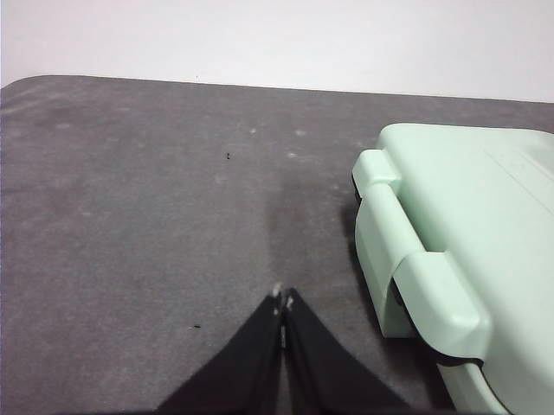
Point 447,86 is it farther from camera than point 414,237? (yes/no) -> Yes
Distance from camera: which is greater, point 87,42 or point 118,114? Use a full sentence. -> Of point 87,42 and point 118,114, the one sitting further away is point 87,42.
Distance from point 324,360 to point 151,399? Roughly is fine. Use a full sentence. -> A string stretched from point 151,399 to point 324,360 would measure 17 centimeters.
I want to know how far point 324,360 is from the camera. Roughly is fine. Use a full sentence. -> Point 324,360 is at a depth of 8 centimeters.
Which one is more distant from the lens: point 151,399 or point 92,266? Use a full sentence. -> Between point 151,399 and point 92,266, the one lying at greater depth is point 92,266.
What's the length of the vector from point 92,266 to point 87,42? Roughly is fine. Use a full sentence. -> Between point 92,266 and point 87,42, the distance is 49 centimeters.
What's the spatial distance between point 447,86 and point 118,114? Roughly is fine. Use a full sentence. -> In the real scene, point 447,86 and point 118,114 are separated by 56 centimeters, point to point.
